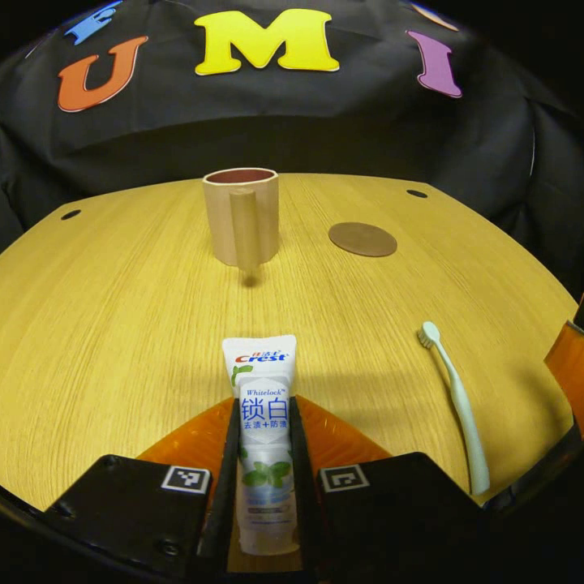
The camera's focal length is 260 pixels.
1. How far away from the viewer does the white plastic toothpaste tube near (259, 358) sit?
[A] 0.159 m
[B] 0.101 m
A
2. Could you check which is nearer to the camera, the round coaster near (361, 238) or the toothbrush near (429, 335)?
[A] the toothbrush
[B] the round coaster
A
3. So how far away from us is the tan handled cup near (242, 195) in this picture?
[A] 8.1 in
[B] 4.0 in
A
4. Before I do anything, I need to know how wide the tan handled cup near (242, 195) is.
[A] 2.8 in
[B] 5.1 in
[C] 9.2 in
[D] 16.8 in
A
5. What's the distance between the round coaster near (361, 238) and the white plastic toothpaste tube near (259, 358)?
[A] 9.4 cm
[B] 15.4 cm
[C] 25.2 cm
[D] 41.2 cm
C
